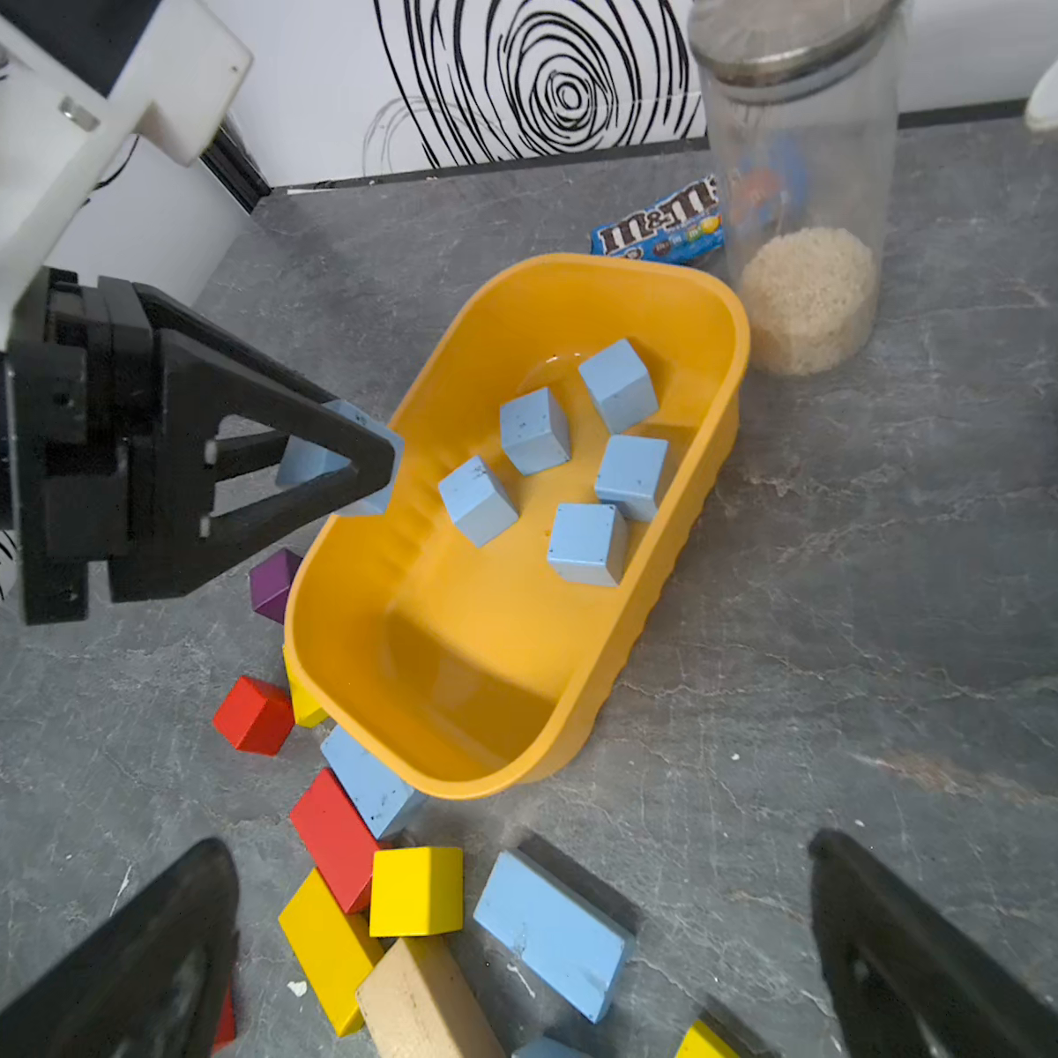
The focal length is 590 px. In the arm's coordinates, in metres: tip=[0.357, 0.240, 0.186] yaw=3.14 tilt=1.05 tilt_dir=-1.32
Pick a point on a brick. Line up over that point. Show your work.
Brick: at (253, 718)
Spot straight below the gripper: (699, 887)
Gap right in the image ≈ -0.223 m
Gap up in the image ≈ 0.075 m
Image right, in the arm's axes = (cos(yaw), sin(yaw)) = (cos(3.14), sin(3.14)) = (-1.000, 0.002)
Image up, in the arm's axes = (-sin(yaw), cos(yaw)) = (-0.002, -1.000)
Move = gap right * image right + gap up * image up = -0.223 * (-1.000, 0.002) + 0.075 * (-0.002, -1.000) = (0.223, -0.075) m
New position = tip + move = (0.357, 0.240) + (0.223, -0.075) = (0.580, 0.165) m
Distance to move = sqrt(0.223^2 + (-0.075)^2) = 0.235 m
Lined up before the move (within 0.02 m)? 0.235 >= 0.02, so no
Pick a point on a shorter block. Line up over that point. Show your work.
Shorter block: at (418, 875)
Spot straight below the gripper: (699, 887)
Gap right in the image ≈ -0.111 m
Gap up in the image ≈ 0.003 m
Image right, in the arm's axes = (cos(yaw), sin(yaw)) = (cos(3.14), sin(3.14)) = (-1.000, 0.002)
Image up, in the arm's axes = (-sin(yaw), cos(yaw)) = (-0.002, -1.000)
Move = gap right * image right + gap up * image up = -0.111 * (-1.000, 0.002) + 0.003 * (-0.002, -1.000) = (0.111, -0.003) m
New position = tip + move = (0.357, 0.240) + (0.111, -0.003) = (0.468, 0.237) m
Distance to move = sqrt(0.111^2 + (-0.003)^2) = 0.111 m
Lined up before the move (within 0.02 m)? 0.111 >= 0.02, so no
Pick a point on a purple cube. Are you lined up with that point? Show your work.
Purple cube: at (271, 578)
Spot straight below the gripper: (699, 887)
Gap right in the image ≈ -0.230 m
Gap up in the image ≈ 0.153 m
Image right, in the arm's axes = (cos(yaw), sin(yaw)) = (cos(3.14), sin(3.14)) = (-1.000, 0.002)
Image up, in the arm's axes = (-sin(yaw), cos(yaw)) = (-0.002, -1.000)
Move = gap right * image right + gap up * image up = -0.230 * (-1.000, 0.002) + 0.153 * (-0.002, -1.000) = (0.230, -0.153) m
New position = tip + move = (0.357, 0.240) + (0.230, -0.153) = (0.587, 0.087) m
Distance to move = sqrt(0.230^2 + (-0.153)^2) = 0.276 m
Lined up (within 0.02 m)? 0.276 >= 0.02, so no
